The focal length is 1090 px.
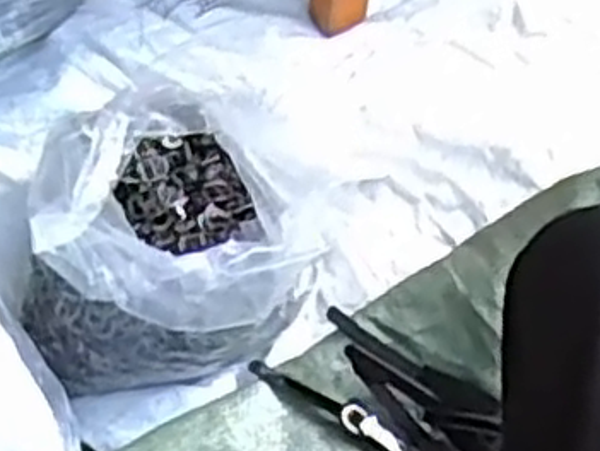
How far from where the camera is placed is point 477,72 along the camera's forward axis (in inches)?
34.09

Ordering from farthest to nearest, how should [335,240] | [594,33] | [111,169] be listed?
1. [594,33]
2. [335,240]
3. [111,169]

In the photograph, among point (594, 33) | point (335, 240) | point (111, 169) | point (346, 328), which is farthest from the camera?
point (594, 33)

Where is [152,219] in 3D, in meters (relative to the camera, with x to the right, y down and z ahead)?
(-0.098, -0.004, 0.727)

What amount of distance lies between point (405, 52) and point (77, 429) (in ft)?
1.27

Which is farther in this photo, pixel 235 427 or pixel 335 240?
pixel 335 240

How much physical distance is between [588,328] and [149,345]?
14.26 inches

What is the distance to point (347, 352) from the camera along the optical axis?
724mm

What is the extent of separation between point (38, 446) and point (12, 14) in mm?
376

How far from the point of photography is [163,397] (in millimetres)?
722

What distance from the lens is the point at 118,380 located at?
70.0 centimetres

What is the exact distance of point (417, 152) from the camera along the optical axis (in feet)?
2.73

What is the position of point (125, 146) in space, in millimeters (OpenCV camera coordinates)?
(-109, -49, 674)

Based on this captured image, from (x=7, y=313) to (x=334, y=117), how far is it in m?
0.28

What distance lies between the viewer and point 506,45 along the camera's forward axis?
0.88 meters

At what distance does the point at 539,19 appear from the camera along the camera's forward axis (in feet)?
2.92

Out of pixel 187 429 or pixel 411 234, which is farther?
pixel 411 234

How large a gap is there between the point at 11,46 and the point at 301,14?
0.24 m

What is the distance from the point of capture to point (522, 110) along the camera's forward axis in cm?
85.2

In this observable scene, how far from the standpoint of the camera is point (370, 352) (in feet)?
2.38

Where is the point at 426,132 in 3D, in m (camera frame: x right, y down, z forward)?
(0.096, -0.071, 0.839)

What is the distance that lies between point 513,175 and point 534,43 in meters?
0.12

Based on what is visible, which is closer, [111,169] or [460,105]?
[111,169]
